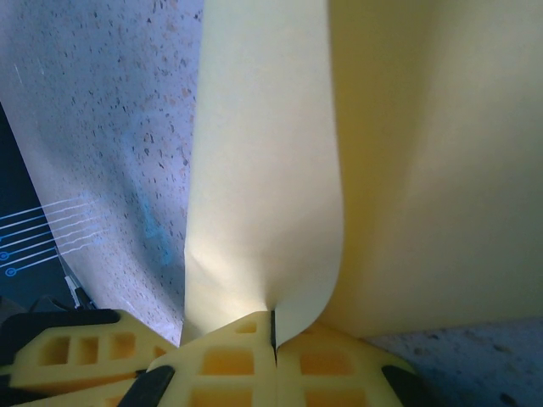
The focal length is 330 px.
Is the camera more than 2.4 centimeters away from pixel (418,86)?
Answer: yep
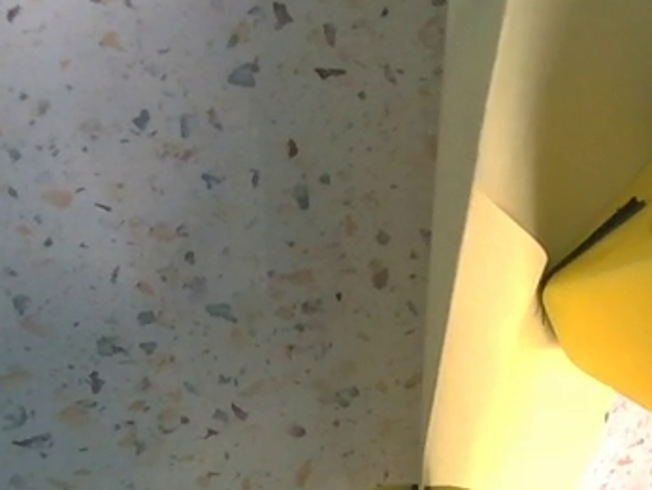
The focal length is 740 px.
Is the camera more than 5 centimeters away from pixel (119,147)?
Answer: yep
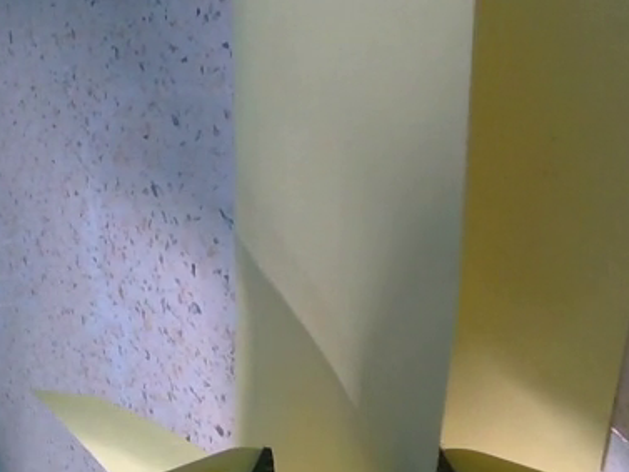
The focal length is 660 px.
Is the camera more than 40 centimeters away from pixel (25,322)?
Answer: nope
